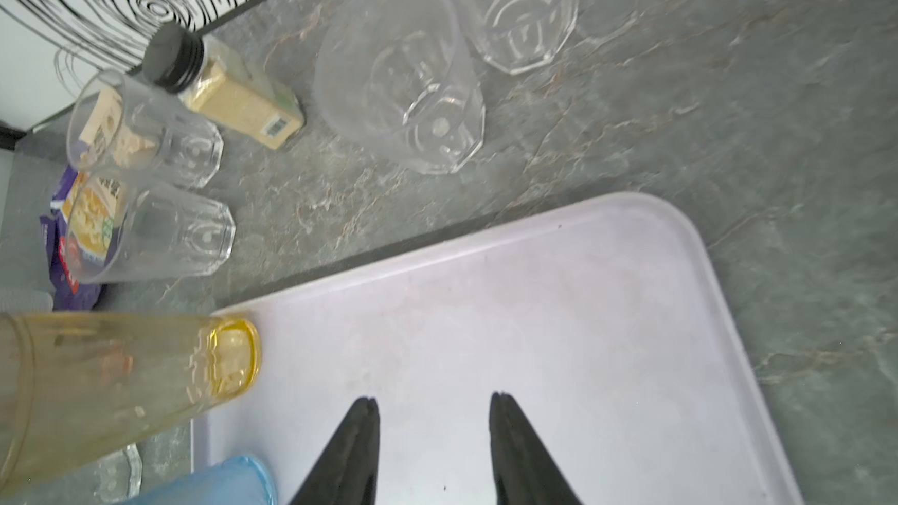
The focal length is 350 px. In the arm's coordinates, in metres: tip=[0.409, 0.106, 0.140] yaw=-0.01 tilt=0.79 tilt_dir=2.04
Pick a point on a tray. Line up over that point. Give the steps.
Tray: at (590, 308)
Where the gripper would land: (517, 349)
Offset right in the image ≈ 0.043 m
Offset up in the image ≈ 0.023 m
Image right, in the arm's axes = (cos(yaw), sin(yaw)) = (cos(-0.01), sin(-0.01)) = (1.000, -0.010)
Image up, in the arm's axes = (-sin(yaw), cos(yaw)) = (0.010, 1.000)
Move = offset right × image right + offset up × image up = 0.043 × (1.000, -0.010) + 0.023 × (0.010, 1.000) = (0.043, 0.023) m
Target = tip + move = (0.409, 0.106) + (0.043, 0.023) = (0.452, 0.129) m
Distance to move = √(0.043² + 0.023²) = 0.049 m
Already lined up (within 0.02 m)? 0.049 ≥ 0.02, so no
